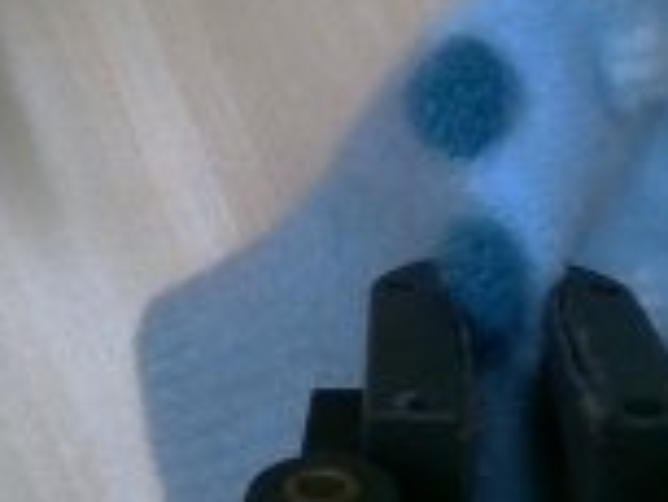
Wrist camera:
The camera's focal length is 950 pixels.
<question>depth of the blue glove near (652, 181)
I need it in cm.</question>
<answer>10.2 cm, roughly.</answer>
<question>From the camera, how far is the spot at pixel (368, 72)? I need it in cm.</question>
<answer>Roughly 17.3 cm.</answer>
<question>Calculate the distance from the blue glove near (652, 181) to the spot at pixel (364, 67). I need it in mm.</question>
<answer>It's about 81 mm.</answer>
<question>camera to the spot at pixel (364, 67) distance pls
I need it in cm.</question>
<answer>Maybe 17.3 cm.</answer>
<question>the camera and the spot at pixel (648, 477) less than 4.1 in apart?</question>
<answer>yes</answer>
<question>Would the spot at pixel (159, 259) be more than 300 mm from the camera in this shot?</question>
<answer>no</answer>
